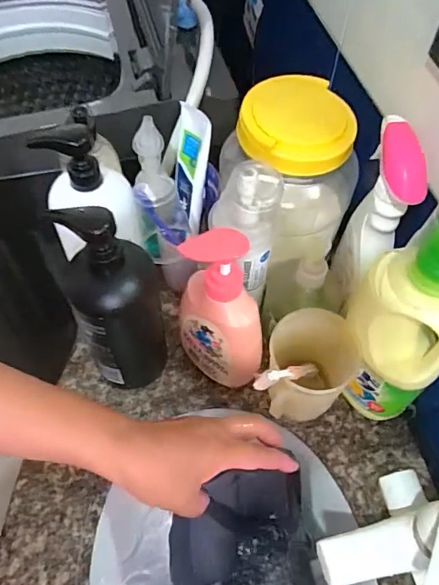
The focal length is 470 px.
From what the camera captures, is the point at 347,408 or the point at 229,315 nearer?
the point at 229,315

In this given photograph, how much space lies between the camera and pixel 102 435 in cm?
35.3

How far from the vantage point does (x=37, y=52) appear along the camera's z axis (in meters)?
0.962

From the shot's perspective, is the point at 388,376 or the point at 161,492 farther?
the point at 388,376

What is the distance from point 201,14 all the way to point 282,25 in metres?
0.196

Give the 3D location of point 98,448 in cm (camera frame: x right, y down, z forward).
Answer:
(-8.9, 11.6, 35.1)

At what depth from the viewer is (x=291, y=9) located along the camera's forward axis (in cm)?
76.3

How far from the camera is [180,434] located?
37.5 cm

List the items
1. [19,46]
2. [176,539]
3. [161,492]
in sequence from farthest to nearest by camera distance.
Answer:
[19,46] → [176,539] → [161,492]

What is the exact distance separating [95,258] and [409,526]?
366 millimetres

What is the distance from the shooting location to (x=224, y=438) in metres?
0.385

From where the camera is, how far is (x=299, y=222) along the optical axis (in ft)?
1.915

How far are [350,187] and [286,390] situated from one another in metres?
0.250

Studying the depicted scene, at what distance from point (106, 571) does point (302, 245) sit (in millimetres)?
409

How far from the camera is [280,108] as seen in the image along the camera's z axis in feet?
1.681

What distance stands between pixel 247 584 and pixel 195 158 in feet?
1.567

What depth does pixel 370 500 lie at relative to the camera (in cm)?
49.2

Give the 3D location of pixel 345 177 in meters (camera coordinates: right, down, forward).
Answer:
(0.144, -0.131, 0.545)

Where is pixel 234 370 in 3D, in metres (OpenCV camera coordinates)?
(0.016, 0.083, 0.500)

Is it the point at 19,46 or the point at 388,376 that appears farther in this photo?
the point at 19,46

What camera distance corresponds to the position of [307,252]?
1.816ft

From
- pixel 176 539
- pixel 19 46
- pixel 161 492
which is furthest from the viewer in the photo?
pixel 19 46

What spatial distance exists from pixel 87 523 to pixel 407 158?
47.2 centimetres
